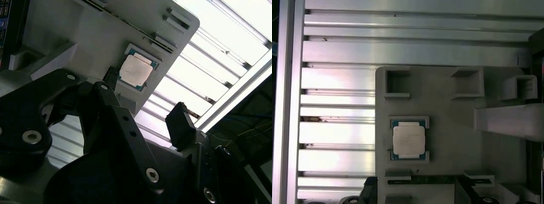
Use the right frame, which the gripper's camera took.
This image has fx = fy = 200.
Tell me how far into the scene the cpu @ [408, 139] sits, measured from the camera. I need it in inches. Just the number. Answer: 10.4
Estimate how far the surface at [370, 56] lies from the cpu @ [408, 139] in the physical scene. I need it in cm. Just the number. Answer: 13.3
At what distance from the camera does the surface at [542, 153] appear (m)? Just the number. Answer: 0.270
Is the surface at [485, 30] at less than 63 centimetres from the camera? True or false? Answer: True.
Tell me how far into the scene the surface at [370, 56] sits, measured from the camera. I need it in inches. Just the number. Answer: 11.4
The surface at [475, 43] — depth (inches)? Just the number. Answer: 11.7
